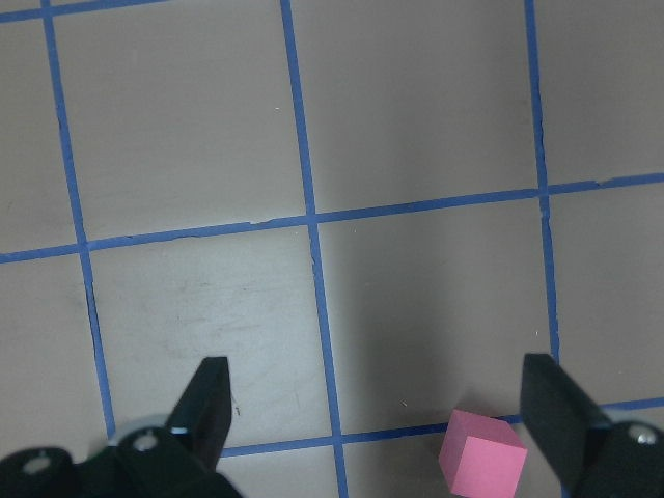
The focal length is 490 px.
Q1. gripper pushed 60 centimetres where it points... still short of the pink cube?
A1. no

Q2. In the gripper's own coordinates, how far up or down is the pink cube from its approach axis?
A2. down by 21.1 centimetres

Q3. How far sideways must you move the gripper to be aligned with the pink cube?
A3. right by 11.6 centimetres

